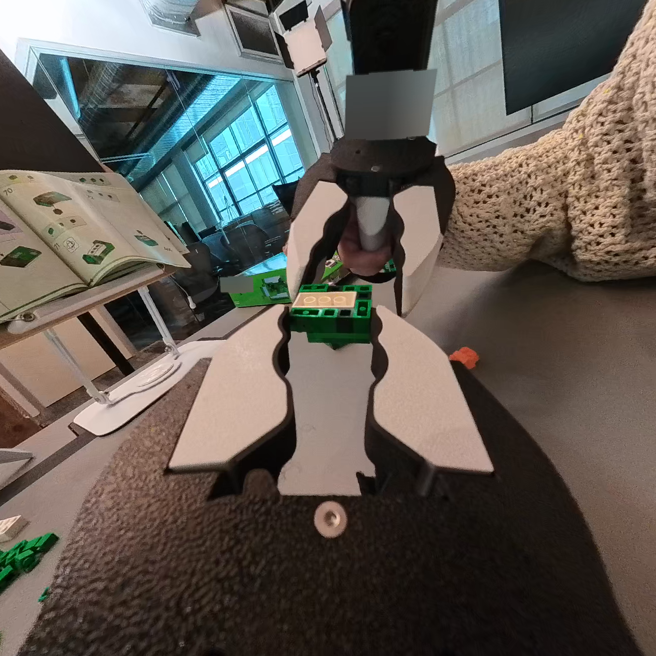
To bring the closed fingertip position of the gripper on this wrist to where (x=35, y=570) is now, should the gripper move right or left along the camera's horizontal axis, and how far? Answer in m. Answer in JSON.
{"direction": "left", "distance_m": 0.222}

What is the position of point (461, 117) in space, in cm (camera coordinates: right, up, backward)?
(163.9, 258.0, -337.2)

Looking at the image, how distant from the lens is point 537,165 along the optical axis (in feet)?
0.798

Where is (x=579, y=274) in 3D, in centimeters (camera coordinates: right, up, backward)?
(25.5, 5.4, -27.8)

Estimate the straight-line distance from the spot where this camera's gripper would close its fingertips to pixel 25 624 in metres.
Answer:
0.275

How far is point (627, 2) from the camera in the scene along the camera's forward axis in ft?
5.394

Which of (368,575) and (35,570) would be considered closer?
(368,575)

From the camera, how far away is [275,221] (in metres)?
4.001

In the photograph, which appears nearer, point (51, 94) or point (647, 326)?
point (647, 326)

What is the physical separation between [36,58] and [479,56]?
159.06 inches

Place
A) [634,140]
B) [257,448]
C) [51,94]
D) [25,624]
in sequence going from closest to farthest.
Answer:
1. [257,448]
2. [25,624]
3. [634,140]
4. [51,94]

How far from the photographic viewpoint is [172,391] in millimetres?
80

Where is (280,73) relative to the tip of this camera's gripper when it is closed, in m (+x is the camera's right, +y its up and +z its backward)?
(-0.621, 3.329, -3.464)

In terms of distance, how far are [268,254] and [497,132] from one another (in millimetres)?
3155

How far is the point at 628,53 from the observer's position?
7.11 inches

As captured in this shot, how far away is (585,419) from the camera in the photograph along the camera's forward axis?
0.538 feet

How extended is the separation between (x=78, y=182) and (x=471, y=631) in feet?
2.045

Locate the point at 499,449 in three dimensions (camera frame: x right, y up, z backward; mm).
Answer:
(41, -29, -66)

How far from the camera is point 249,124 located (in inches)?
183.55

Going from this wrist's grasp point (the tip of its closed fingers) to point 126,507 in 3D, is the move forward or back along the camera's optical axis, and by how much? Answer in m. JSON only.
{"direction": "back", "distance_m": 0.090}

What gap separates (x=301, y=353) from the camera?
0.368 meters

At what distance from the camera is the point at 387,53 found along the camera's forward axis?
154mm

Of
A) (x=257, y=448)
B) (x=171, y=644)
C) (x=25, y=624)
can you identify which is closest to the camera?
(x=171, y=644)

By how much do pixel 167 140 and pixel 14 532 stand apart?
621.9cm

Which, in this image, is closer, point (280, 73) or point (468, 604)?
point (468, 604)

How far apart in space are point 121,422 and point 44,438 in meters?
0.168

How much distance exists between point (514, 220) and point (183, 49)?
3.764m
